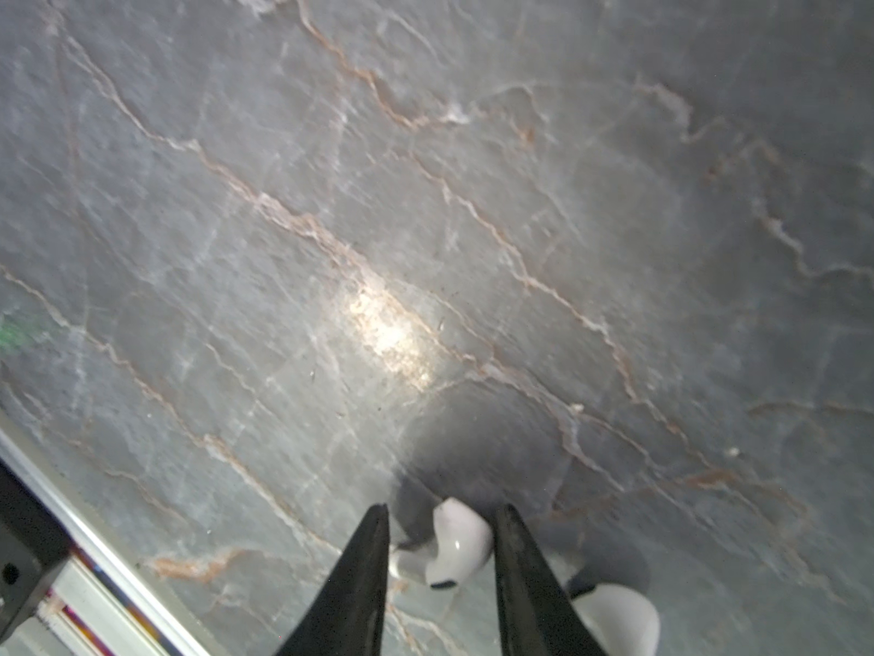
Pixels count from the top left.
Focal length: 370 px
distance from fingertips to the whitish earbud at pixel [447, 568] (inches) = 0.4
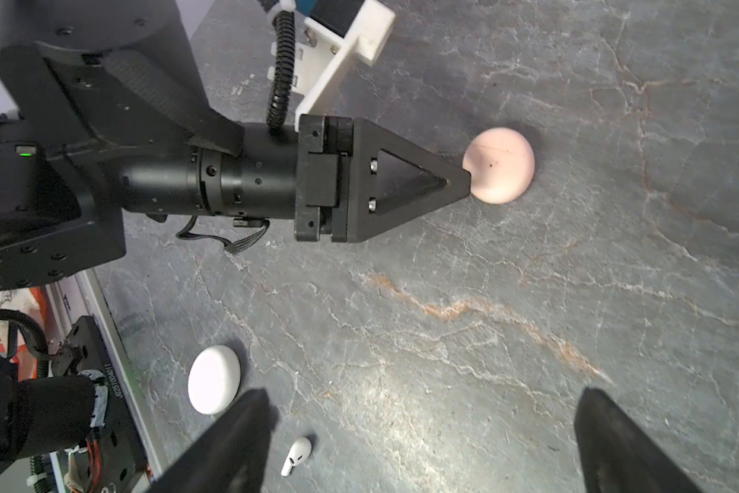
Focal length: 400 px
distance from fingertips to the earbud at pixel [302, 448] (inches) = 9.7
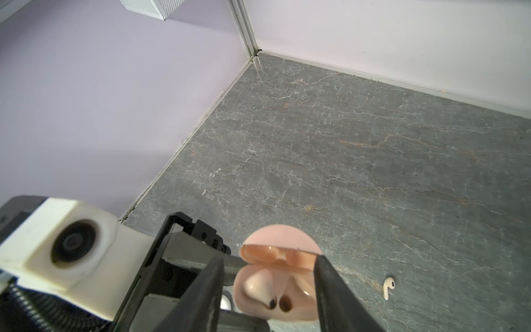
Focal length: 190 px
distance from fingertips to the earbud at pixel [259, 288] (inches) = 0.4
